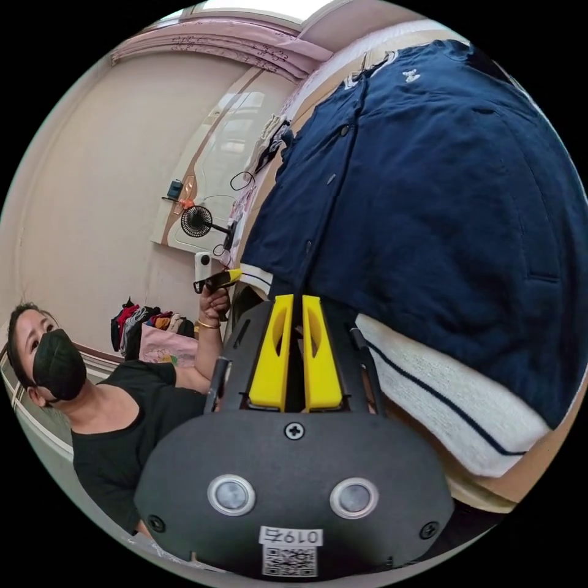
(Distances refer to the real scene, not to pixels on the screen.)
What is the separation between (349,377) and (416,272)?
11.0 centimetres

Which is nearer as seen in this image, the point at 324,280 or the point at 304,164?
the point at 324,280

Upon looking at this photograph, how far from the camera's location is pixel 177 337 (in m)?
1.110

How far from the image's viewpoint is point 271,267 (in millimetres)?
363

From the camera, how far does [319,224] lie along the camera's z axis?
23.2 centimetres

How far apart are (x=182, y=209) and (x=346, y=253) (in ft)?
4.963

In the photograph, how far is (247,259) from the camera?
1.728 feet

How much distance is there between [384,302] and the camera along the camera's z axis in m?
0.148

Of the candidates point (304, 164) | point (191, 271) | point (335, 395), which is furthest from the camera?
point (191, 271)

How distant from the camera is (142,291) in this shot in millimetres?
1251

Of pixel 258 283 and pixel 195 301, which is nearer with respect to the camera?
pixel 258 283

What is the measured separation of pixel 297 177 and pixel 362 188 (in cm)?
23.8

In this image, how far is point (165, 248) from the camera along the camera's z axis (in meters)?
1.249

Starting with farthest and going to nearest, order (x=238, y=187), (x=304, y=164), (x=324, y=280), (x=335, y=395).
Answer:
(x=238, y=187) → (x=304, y=164) → (x=324, y=280) → (x=335, y=395)

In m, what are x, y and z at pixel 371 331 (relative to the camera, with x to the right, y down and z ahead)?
(0.074, 0.033, 0.158)

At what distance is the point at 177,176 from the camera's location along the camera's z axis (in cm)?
102.7

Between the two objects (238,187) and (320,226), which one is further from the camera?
(238,187)

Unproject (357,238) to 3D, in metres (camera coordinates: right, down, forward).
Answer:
(0.068, -0.066, 0.178)

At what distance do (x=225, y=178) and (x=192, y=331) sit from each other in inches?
52.13

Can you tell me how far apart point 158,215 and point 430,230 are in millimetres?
1734

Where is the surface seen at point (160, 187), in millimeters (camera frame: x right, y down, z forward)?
(-1184, -967, 1029)

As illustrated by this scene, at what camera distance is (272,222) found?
40.9cm

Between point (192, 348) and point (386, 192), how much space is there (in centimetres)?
143.9
